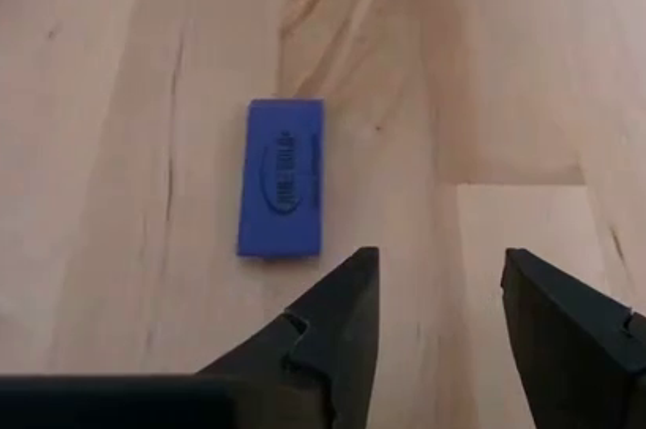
From the hand's current position, the blue eraser is to the left.
Aligning the fingers with the blue eraser, as seen in the wrist camera, takes a vertical move of 8 mm up.
The forward distance from the fingertips along the tool axis to the blue eraser is 29 mm.
